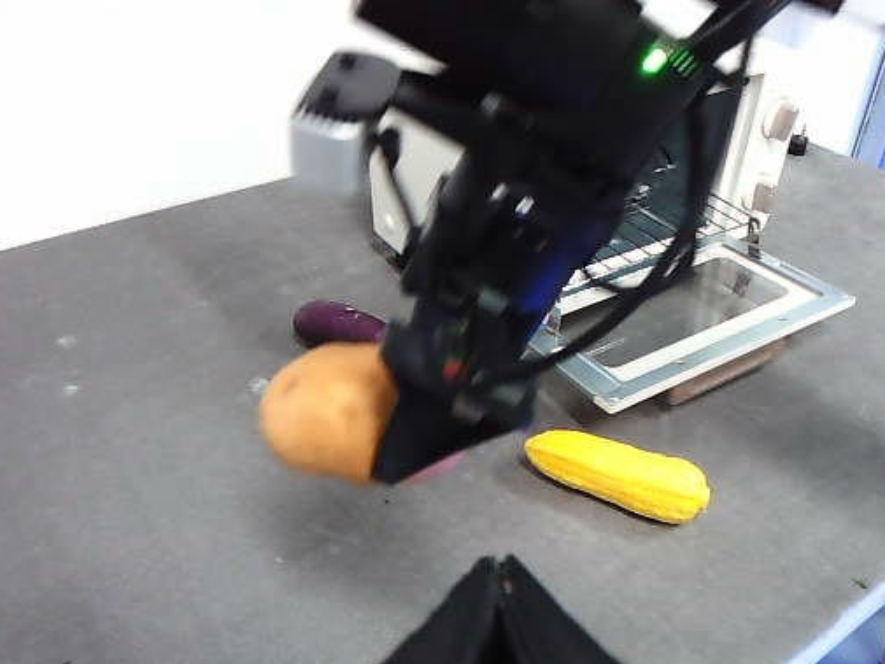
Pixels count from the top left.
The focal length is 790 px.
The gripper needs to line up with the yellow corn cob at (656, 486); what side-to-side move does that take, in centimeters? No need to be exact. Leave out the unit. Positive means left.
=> -11
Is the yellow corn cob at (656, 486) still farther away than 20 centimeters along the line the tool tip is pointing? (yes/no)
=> Yes.
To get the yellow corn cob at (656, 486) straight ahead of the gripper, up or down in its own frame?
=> down
